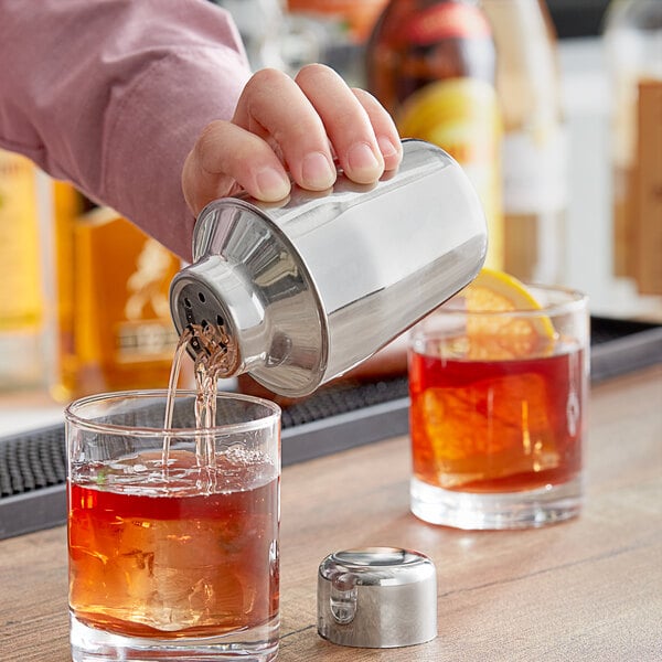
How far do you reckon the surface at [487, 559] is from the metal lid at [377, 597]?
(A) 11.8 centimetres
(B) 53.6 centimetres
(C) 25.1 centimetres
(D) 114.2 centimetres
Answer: (A)
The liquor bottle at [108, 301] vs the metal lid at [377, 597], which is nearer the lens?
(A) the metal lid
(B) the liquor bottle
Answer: (A)
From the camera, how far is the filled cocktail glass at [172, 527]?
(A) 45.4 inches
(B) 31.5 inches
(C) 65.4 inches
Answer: (B)
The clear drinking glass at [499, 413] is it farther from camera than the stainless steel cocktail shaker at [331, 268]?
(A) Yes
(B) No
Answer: (A)
